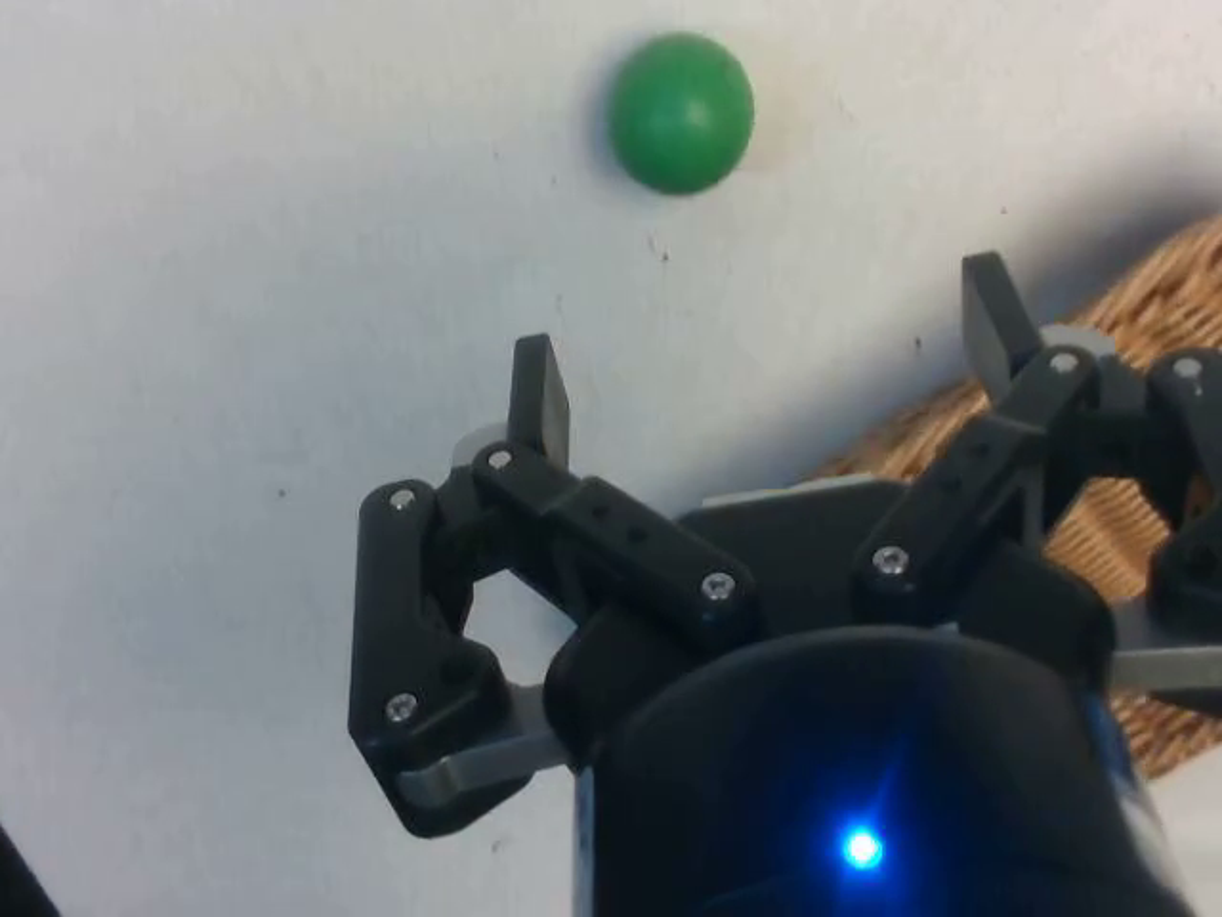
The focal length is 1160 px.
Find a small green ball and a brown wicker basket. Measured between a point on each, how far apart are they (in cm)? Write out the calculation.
Small green ball: pixel (680, 94), depth ≈ 31.7 cm
Brown wicker basket: pixel (1165, 306), depth ≈ 33.8 cm
Offset across the image ≈ 15.1 cm
Depth offset = 33.8 - 31.7 = 2.1 cm
Distance = √(offset across the image² + depth offset²) = √(15.1² + 2.1²) = 15.2 cm
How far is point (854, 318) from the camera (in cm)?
40.2
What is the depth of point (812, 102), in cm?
35.9
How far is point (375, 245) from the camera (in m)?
0.384
